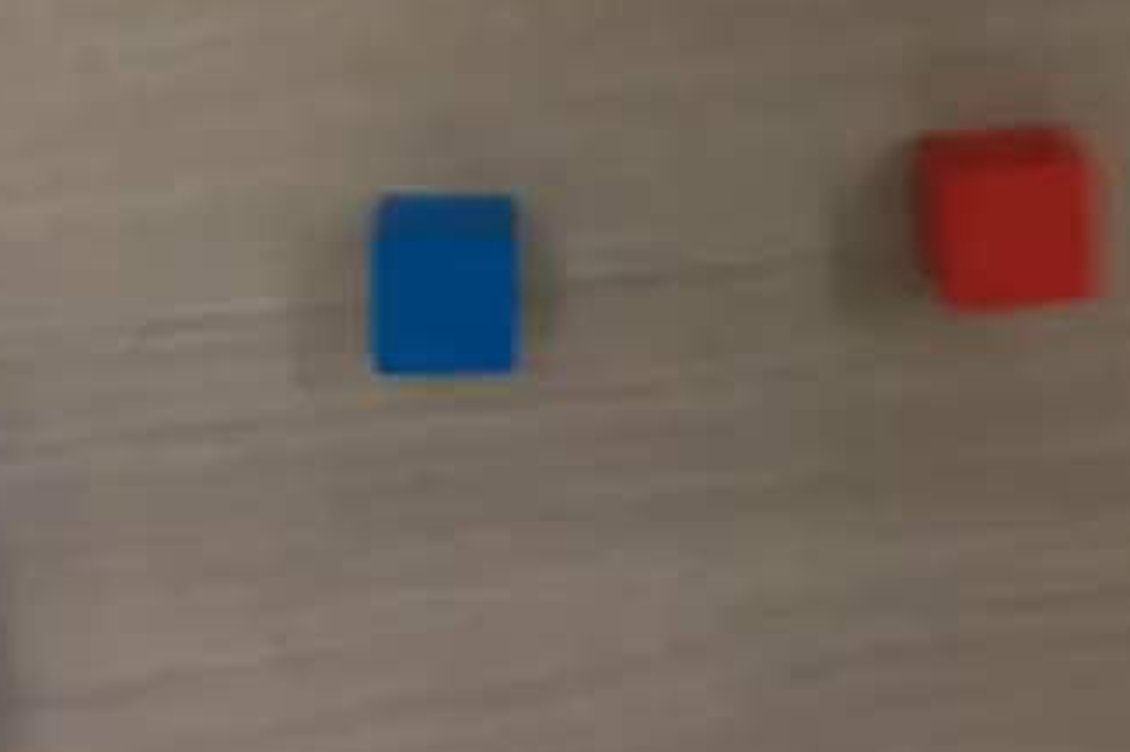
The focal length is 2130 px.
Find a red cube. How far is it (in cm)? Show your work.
Location: (1002, 201)
Opposite edges: (917, 225), (1099, 212)
Span in pixels = sqrt((1099 - 917)^2 + (225 - 212)^2) = 182 px
True span: about 3.0 cm
Distance from the camera = focal length * true span / span in pixels = 2130 * 3.0 / 182 = 35.1 cm
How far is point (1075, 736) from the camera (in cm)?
41.1
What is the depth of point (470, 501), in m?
0.402
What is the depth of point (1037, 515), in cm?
39.9
